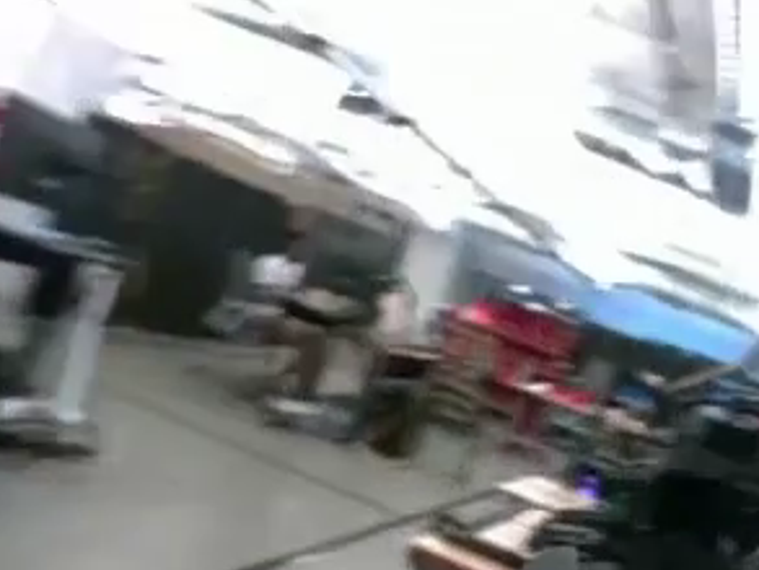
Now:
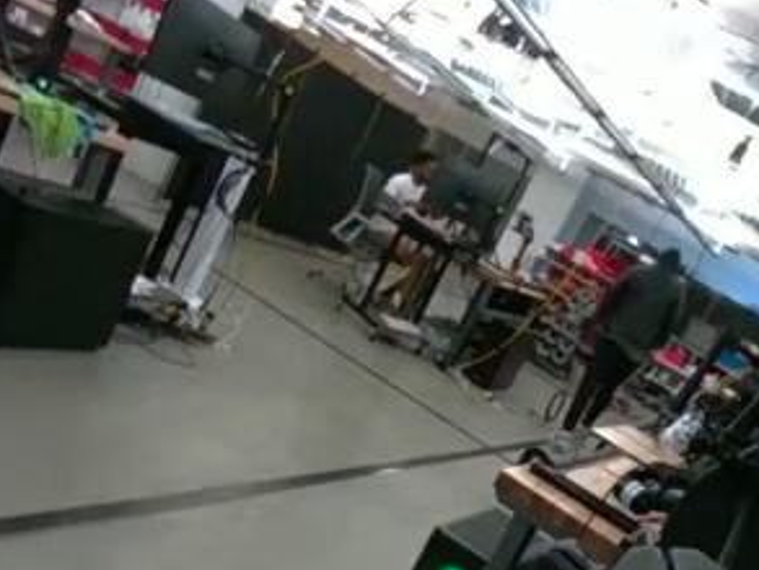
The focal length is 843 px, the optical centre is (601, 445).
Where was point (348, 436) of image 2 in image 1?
[255, 530]
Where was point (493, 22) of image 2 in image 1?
[350, 96]
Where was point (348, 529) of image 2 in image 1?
out of view
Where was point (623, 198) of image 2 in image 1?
[502, 250]
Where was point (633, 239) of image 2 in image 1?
[520, 289]
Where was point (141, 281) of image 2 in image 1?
[8, 403]
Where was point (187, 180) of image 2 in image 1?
[45, 292]
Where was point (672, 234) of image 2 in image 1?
[555, 279]
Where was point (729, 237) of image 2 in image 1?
[614, 274]
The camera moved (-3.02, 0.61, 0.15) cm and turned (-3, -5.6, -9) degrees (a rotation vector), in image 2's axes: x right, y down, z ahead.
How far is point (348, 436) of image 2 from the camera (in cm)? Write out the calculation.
In image 1: (255, 530)
Lens distortion: small
With the camera's turn undone = (255, 530) rotated by (3, 5.6, 9) degrees = (343, 437)
Shift in x = 343 − 348 = -5 px, too small to triangulate
Depth by eye ≈ 431.7 cm
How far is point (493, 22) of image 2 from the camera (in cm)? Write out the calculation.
In image 1: (350, 96)
Lens distortion: small
With the camera's turn undone = (350, 96) rotated by (3, 5.6, 9) degrees = (493, 22)
Shift in x = 493 − 493 = 0 px, too small to triangulate
Depth by eye ≈ 579.0 cm
